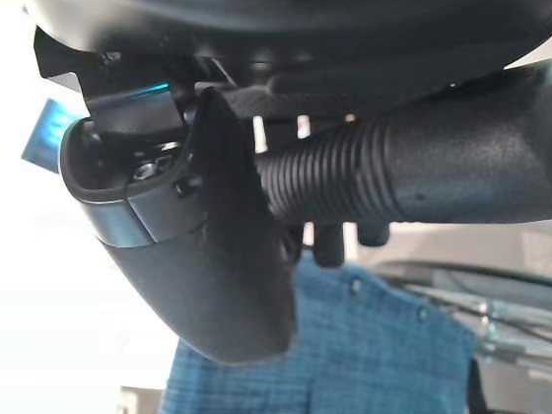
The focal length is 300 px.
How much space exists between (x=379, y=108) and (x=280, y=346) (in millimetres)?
72

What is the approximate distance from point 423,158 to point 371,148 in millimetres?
11

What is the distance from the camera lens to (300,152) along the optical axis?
0.269ft

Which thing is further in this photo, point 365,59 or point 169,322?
point 169,322

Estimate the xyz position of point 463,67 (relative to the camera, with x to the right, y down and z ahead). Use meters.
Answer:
(0.033, -0.024, 0.052)

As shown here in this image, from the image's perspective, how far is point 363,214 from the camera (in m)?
0.074

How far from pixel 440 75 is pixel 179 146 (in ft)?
0.163

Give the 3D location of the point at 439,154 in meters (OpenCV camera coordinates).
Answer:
(0.033, -0.011, 0.059)

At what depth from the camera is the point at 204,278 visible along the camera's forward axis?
6.8 cm

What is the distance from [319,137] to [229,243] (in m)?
0.037

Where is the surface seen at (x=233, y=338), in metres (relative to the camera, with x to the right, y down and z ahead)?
(-0.012, 0.036, 0.082)

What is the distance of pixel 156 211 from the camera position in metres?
0.057

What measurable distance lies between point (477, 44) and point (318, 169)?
0.130ft

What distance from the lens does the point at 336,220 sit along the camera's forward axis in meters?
0.081

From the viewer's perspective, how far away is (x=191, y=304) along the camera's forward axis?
7.3 centimetres

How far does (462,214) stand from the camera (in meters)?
0.062

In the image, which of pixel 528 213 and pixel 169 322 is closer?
pixel 528 213

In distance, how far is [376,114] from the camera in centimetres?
7.0

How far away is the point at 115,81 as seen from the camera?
0.055 meters

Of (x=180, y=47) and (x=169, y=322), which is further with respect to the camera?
(x=169, y=322)
